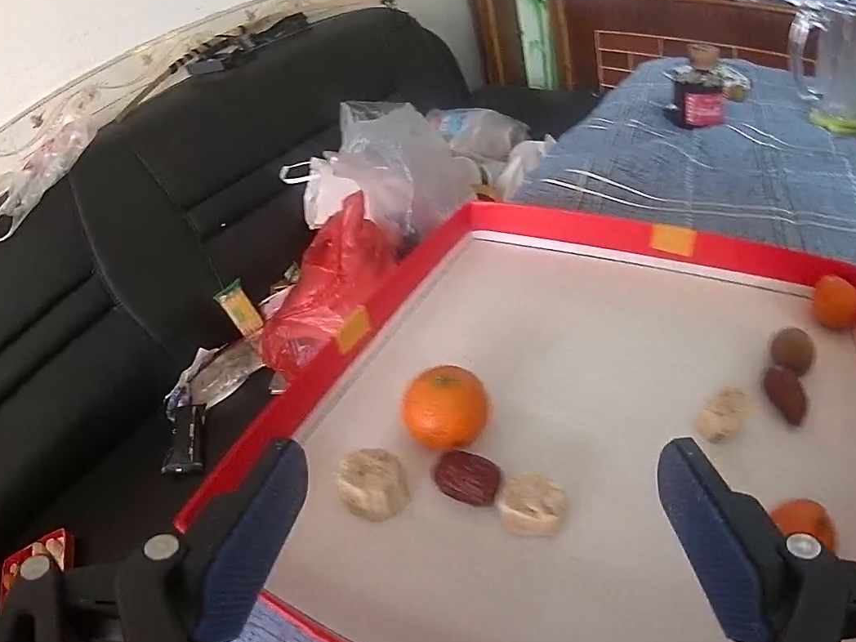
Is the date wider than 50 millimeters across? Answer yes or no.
no
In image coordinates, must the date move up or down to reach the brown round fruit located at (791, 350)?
up
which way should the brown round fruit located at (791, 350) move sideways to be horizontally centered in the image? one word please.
left
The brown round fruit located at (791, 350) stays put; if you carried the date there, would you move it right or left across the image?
right
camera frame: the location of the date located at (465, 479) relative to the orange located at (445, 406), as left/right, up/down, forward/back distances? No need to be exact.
right by 8 millimeters, down by 24 millimeters and back by 12 millimeters
